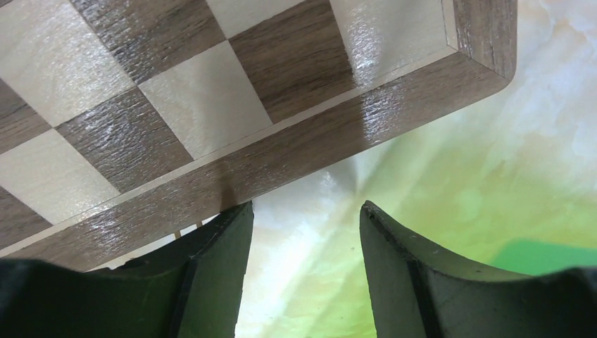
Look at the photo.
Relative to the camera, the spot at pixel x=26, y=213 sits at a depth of 11.2 centimetres.
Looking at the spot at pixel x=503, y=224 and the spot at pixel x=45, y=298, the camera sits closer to the spot at pixel x=45, y=298.
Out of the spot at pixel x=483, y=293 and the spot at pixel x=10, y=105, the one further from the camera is the spot at pixel x=10, y=105.
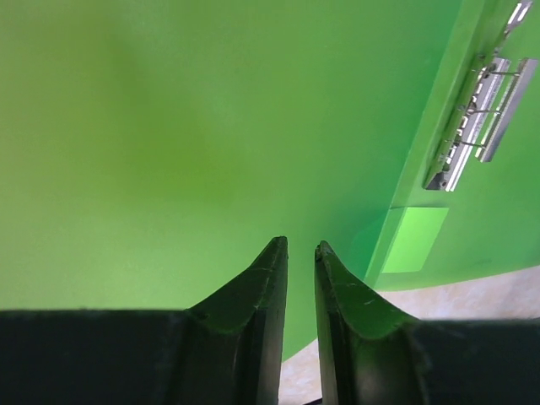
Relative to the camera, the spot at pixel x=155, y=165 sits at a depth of 20.1 centimetres.
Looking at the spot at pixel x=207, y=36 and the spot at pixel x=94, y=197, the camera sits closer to the spot at pixel x=207, y=36.
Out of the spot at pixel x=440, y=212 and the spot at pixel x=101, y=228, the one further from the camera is the spot at pixel x=440, y=212.
